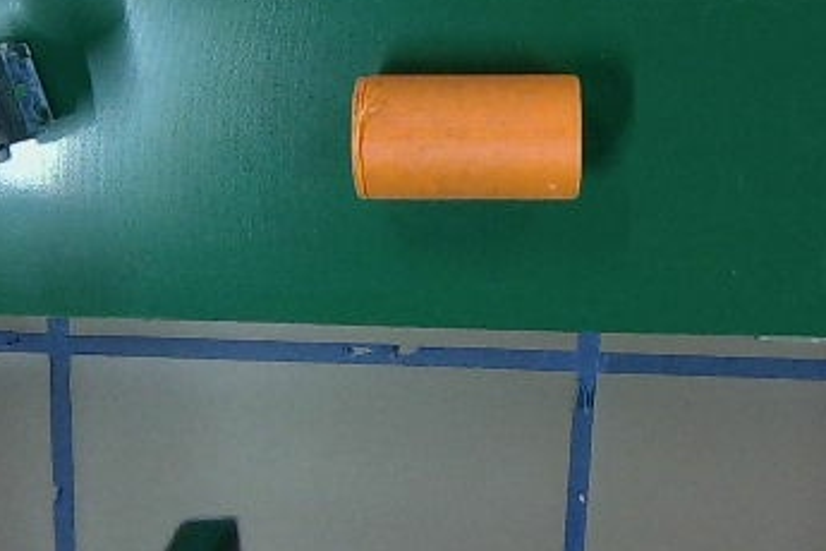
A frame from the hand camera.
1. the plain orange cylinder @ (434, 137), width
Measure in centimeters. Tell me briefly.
Approximately 4.4 centimetres.
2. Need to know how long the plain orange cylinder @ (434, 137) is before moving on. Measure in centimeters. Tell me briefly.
7.8 centimetres, roughly.
